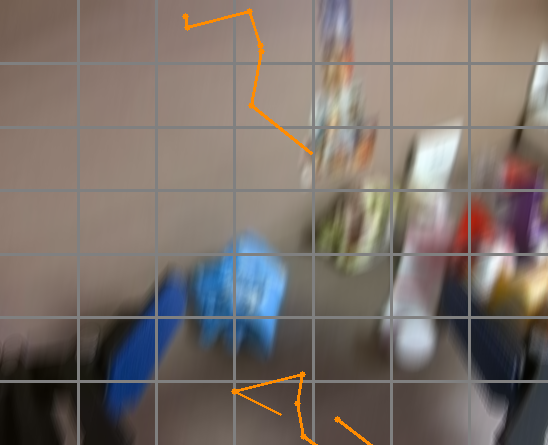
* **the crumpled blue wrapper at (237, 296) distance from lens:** 23.6 cm
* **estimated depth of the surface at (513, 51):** 29.1 cm
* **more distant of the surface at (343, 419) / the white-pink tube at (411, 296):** The white-pink tube at (411, 296)
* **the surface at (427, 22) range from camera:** 22.2 cm
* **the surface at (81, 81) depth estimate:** 15.9 cm
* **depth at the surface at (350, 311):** 28.2 cm
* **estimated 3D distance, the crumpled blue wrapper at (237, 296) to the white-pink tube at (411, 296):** 16.4 cm
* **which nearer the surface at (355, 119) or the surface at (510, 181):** The surface at (355, 119)
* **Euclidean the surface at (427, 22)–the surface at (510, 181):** 24.1 cm
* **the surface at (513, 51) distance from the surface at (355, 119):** 28.8 cm
